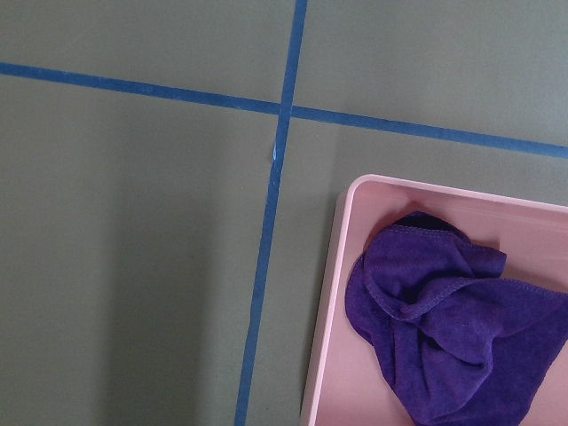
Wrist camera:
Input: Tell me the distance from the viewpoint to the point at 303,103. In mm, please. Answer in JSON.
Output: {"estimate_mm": 355}
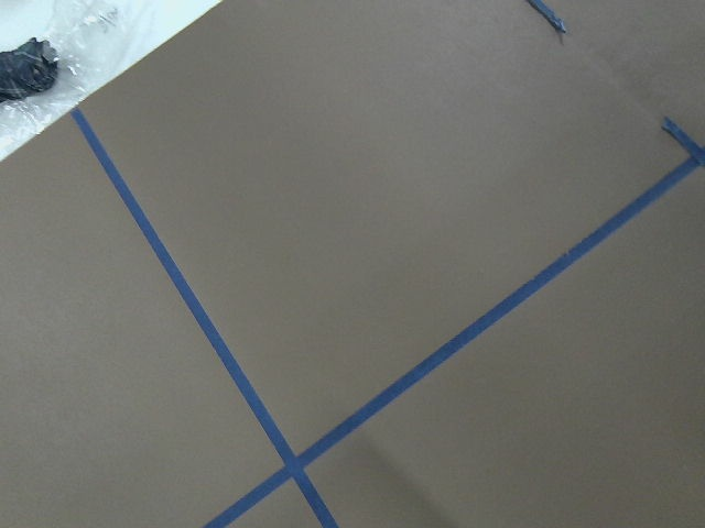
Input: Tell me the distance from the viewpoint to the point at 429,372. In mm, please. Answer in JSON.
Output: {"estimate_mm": 393}
